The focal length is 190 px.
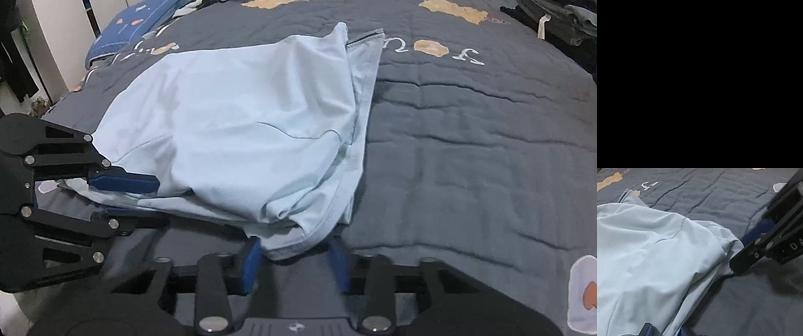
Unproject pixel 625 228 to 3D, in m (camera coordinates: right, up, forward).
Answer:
(-0.099, 0.035, 0.242)

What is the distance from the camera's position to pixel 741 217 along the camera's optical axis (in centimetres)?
27.9

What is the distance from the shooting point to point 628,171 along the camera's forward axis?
763mm

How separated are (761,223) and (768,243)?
6.2 cm

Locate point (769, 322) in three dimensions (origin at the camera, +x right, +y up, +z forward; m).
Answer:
(0.064, -0.059, 0.151)

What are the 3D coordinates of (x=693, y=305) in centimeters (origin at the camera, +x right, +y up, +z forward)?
(-0.5, -4.5, 15.6)

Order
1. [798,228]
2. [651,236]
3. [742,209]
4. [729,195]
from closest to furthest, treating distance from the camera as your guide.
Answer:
[798,228]
[651,236]
[742,209]
[729,195]

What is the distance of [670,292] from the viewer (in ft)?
0.504

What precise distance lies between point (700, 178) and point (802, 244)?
380 millimetres

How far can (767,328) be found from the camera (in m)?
0.147

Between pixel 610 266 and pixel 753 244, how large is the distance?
0.515 ft

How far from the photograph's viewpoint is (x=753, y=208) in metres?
0.294

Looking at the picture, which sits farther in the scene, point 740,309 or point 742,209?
point 742,209

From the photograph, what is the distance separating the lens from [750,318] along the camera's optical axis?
0.157 metres

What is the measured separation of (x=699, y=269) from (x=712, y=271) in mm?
15

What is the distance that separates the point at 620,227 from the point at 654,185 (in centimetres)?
28.6

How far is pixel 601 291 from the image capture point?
0.558ft

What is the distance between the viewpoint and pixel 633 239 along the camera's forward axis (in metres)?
0.225

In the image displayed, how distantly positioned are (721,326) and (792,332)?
0.214 feet

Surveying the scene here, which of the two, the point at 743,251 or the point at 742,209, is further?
the point at 742,209

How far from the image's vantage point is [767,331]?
14.5 centimetres

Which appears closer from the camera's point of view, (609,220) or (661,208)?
(609,220)

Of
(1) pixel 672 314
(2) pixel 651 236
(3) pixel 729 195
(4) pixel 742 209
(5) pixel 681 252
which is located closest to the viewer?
(1) pixel 672 314
